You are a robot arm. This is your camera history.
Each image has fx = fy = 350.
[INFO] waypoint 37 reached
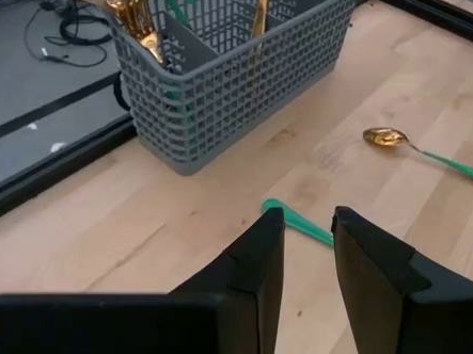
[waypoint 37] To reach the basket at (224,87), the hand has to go left.
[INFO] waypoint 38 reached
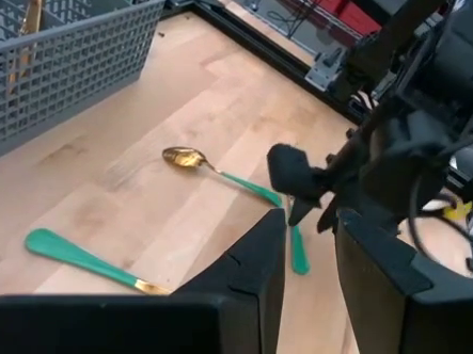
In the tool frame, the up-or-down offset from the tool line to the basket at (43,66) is 3.4 cm up.
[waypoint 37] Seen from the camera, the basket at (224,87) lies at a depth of 33.2 cm.
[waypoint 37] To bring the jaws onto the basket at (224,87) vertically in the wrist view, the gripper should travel 1.2 cm up.
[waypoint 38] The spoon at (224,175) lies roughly 35.5 cm from the fingertips.
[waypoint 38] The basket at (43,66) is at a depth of 30.8 cm.
